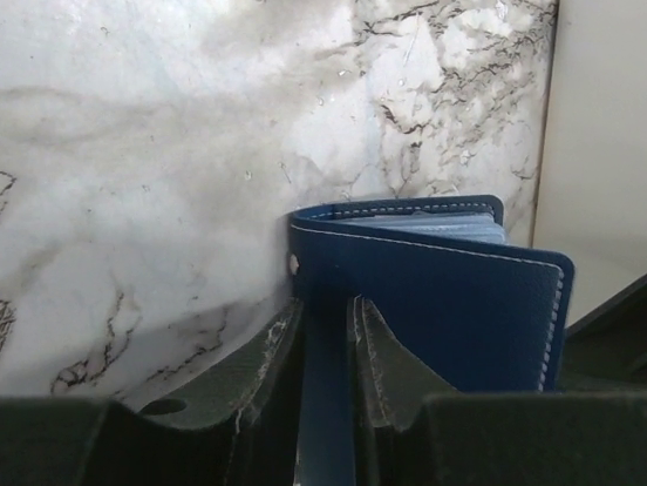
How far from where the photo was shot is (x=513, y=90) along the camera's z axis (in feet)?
0.805

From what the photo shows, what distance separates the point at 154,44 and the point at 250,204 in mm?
49

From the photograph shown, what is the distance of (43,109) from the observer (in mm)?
107

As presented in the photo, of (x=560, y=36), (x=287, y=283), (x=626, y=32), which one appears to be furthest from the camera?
(x=560, y=36)

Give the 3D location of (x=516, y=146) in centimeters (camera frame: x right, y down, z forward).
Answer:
(10.0, -5.0, 25.8)

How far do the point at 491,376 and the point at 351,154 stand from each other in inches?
3.33

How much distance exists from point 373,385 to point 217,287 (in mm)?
75

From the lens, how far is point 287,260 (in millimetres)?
163

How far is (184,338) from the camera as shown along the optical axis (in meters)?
0.142

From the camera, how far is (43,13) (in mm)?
104

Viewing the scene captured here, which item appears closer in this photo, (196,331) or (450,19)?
(196,331)

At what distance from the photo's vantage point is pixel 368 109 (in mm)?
175

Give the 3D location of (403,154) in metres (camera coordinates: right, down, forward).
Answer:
(0.031, -0.034, 0.194)

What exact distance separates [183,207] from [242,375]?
0.059 metres

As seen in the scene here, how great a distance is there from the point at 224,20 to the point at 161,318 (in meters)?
0.079

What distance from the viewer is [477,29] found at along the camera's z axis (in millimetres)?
213

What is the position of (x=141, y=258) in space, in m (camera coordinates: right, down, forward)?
(-0.045, 0.004, 0.128)

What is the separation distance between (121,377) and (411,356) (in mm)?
77

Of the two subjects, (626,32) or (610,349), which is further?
(626,32)

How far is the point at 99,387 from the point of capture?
127 mm

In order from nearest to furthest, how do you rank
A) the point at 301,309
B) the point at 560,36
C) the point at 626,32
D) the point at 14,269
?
the point at 14,269, the point at 301,309, the point at 626,32, the point at 560,36

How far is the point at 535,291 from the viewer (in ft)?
0.434
